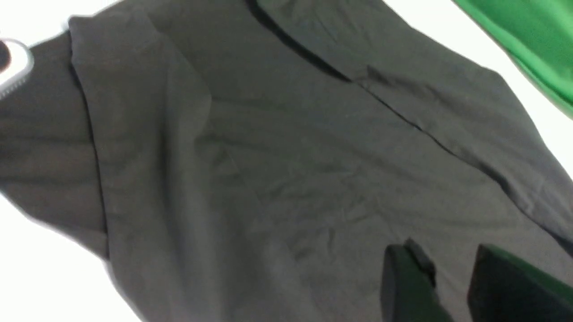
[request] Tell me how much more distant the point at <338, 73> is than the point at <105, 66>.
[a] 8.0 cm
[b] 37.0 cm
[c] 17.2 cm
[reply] a
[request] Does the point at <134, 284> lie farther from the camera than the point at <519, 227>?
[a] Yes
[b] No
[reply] b
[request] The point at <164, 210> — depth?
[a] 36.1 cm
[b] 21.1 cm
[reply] a
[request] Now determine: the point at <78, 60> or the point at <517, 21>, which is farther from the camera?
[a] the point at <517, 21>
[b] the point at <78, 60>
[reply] a
